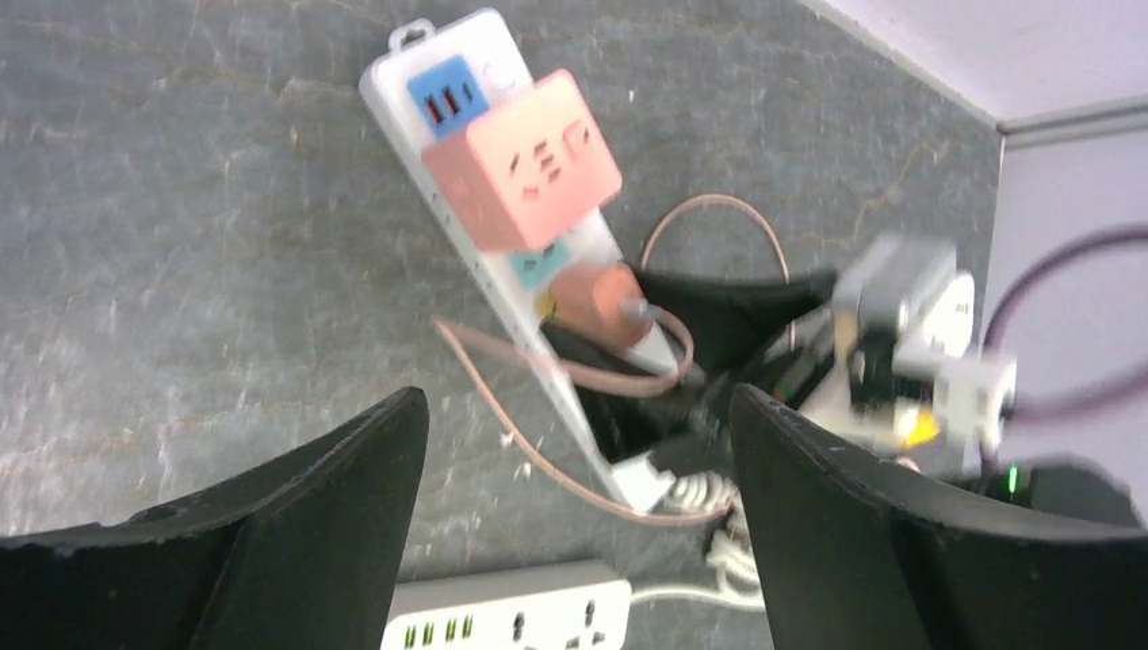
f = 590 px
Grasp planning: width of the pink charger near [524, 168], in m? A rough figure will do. 0.08
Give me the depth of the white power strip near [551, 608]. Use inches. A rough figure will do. 13
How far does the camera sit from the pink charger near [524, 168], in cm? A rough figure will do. 25
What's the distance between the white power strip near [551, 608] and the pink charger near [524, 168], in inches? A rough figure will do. 10
